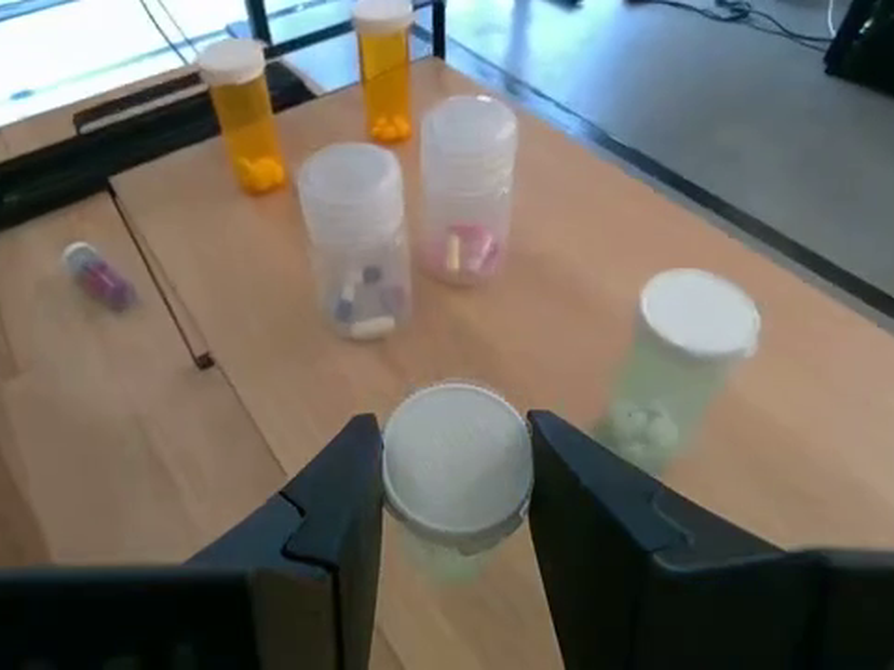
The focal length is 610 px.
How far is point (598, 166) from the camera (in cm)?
27.9
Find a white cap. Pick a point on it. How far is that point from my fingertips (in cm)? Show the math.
Where the fingertips would meet: pixel (456, 438), depth ~ 10.9 cm
White cap: pixel (230, 58), depth ~ 23.5 cm
Ahead = object depth - fingertip depth = 23.5 - 10.9 = 12.6 cm
Right of the fingertips ~ -7.6 cm
Down from the fingertips ~ -12.7 cm
Straight-line distance = sqrt(ahead**2 + right**2 + down**2) = sqrt(12.6**2 + (-7.6)**2 + (-12.7)**2) = 19.4 cm
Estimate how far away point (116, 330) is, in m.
0.42
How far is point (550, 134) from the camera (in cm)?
29.7
